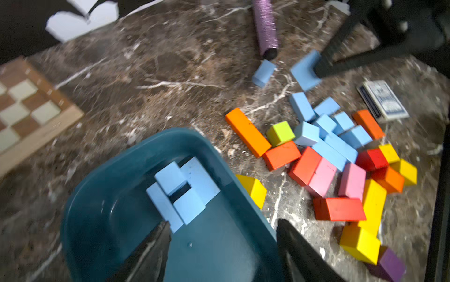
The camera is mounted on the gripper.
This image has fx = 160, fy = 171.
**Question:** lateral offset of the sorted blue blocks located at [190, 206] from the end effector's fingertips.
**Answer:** Lining my fingers up with the sorted blue blocks located at [190, 206] takes a sideways move of 3.9cm left.

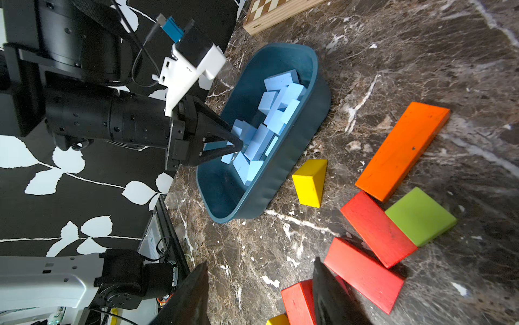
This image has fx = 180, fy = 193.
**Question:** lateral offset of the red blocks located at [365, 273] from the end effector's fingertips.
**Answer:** Lining my fingers up with the red blocks located at [365, 273] takes a sideways move of 9.5cm right.

